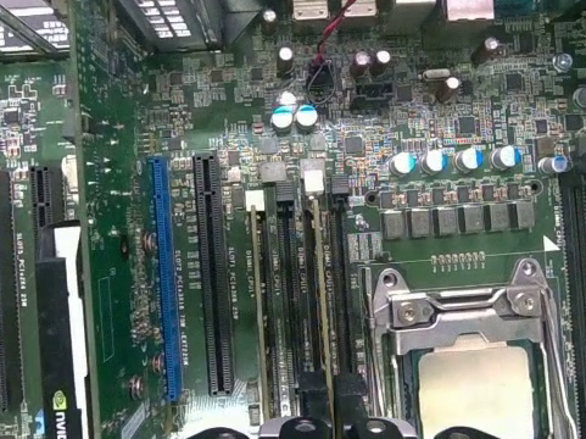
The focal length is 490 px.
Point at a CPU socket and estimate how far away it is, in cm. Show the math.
Location: (474, 366)
Edge pixels: (370, 375), (562, 361)
Size in the image = sqrt((562 - 370)^2 + (375 - 361)^2) = 193 px
Real size ≈ 7.6 cm
Distance = focal length * real size / size in the image = 490 * 7.6 / 193 = 19.3 cm
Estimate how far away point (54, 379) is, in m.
0.117
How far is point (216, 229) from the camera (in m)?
0.185
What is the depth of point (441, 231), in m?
0.184
